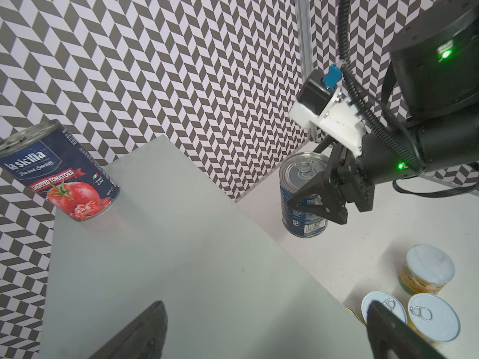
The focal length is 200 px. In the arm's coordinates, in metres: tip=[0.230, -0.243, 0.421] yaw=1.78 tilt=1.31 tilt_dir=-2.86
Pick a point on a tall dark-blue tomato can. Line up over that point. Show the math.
Tall dark-blue tomato can: at (55, 173)
Going straight down, the gripper lands at: (284, 348)
Error right in the image ≈ -0.251 m
Error up in the image ≈ 0.162 m
Image right, in the arm's axes = (cos(yaw), sin(yaw)) = (cos(1.78), sin(1.78)) = (-0.208, 0.978)
Image up, in the arm's axes = (-sin(yaw), cos(yaw)) = (-0.978, -0.208)
Move = error right × image right + error up × image up = -0.251 × (-0.208, 0.978) + 0.162 × (-0.978, -0.208) = (-0.106, -0.279) m
Goal = tip + move = (0.230, -0.243) + (-0.106, -0.279) = (0.124, -0.522) m
Length of the move = √((-0.106)² + (-0.279)²) = 0.298 m
Already lined up (within 0.02 m)? 0.298 ≥ 0.02, so no
